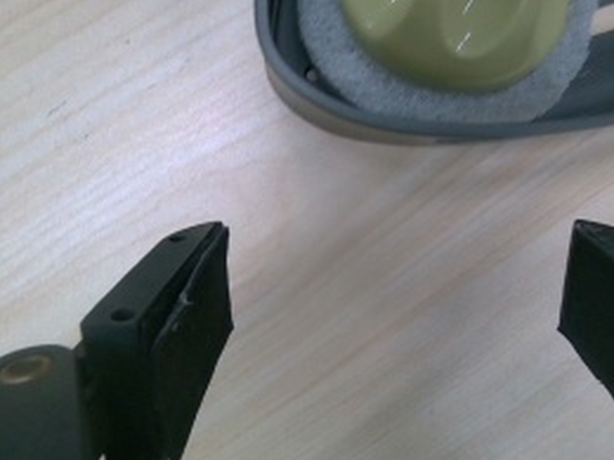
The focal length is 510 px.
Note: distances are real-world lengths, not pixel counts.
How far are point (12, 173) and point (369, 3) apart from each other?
0.112m

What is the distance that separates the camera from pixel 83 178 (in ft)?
0.509

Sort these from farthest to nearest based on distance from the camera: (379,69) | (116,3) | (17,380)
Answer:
(116,3) > (379,69) > (17,380)

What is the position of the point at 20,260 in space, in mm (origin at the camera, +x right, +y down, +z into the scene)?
(-84, 9, 157)

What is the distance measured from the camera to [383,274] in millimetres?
161

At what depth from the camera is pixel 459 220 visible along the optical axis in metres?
0.159

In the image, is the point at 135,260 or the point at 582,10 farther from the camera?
the point at 135,260

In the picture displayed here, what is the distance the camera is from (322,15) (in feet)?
0.419

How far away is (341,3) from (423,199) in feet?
0.209

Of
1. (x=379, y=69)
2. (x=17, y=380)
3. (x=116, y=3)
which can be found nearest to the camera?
(x=17, y=380)

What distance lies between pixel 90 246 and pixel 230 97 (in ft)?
0.199

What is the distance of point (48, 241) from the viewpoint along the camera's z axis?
157 millimetres

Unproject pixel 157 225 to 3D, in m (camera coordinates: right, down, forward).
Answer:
(-0.044, -0.001, 0.157)

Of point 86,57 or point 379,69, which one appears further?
point 86,57

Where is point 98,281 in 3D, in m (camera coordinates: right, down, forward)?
(-0.062, 0.015, 0.159)

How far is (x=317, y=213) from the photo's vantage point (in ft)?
0.518

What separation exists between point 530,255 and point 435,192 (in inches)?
1.50

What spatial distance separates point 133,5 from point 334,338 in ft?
0.379

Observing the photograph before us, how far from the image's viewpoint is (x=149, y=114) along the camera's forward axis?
154mm

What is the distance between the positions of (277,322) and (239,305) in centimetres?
1.3

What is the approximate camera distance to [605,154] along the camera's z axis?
0.519 feet

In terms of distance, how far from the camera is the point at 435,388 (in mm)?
165
